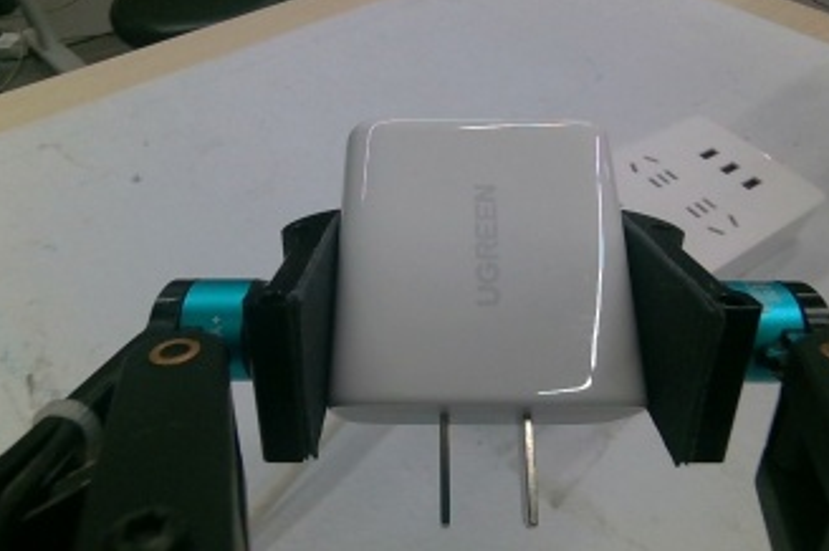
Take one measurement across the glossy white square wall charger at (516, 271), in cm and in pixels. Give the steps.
Actual span: about 5.0 cm
Edge pixels: (339, 271), (628, 271)
Apparent span = 628 - 339 = 289 px
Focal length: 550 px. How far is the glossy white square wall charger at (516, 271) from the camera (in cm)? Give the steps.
Distance = focal length * actual span / apparent span = 550 * 5.0 / 289 = 9.5 cm
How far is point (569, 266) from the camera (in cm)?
9.4
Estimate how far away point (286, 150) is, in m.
0.34
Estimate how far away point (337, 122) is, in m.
0.36
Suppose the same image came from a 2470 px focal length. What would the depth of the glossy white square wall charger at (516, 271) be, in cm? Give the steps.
Distance = focal length * actual span / apparent span = 2470 * 5.0 / 289 = 42.7 cm
